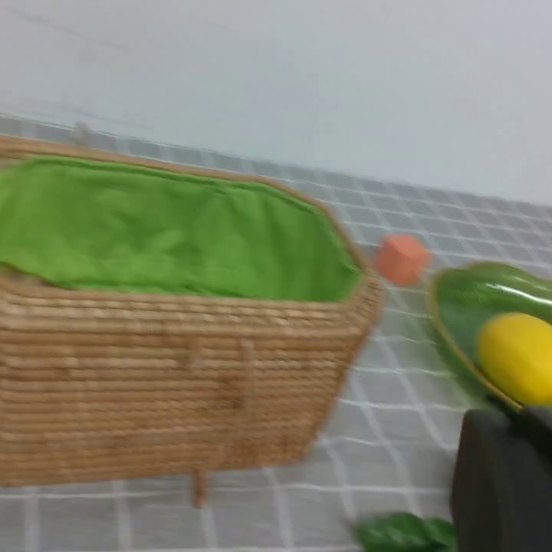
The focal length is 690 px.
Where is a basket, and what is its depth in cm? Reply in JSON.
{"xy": [140, 368], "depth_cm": 36.9}
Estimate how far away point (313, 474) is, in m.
0.465
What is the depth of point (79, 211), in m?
0.484
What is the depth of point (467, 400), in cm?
58.5
